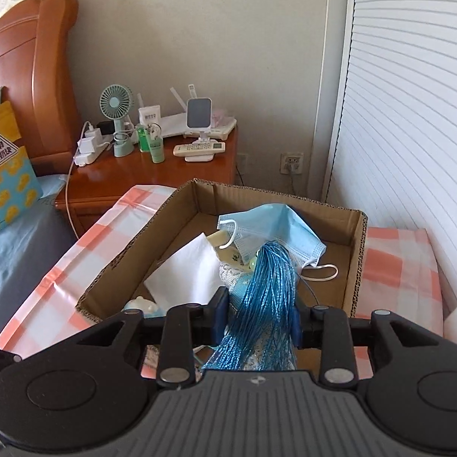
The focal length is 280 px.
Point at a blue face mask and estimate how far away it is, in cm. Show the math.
Position in the image: (268, 222)
Opposite edges: (226, 230), (318, 238)
Apparent size = sqrt((318 - 226)**2 + (238 - 230)**2) = 92 px
Real size ~ 11.1 cm
Depth = focal length * real size / apparent size = 280 * 11.1 / 92 = 33.8 cm
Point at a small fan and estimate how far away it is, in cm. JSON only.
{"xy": [116, 99], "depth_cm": 63.8}
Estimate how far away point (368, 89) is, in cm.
60.1
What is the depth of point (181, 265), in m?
0.311
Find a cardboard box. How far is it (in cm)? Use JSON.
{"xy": [193, 209], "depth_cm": 41.7}
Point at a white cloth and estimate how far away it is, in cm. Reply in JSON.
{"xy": [189, 276], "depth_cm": 30.4}
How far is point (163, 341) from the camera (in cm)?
6.9
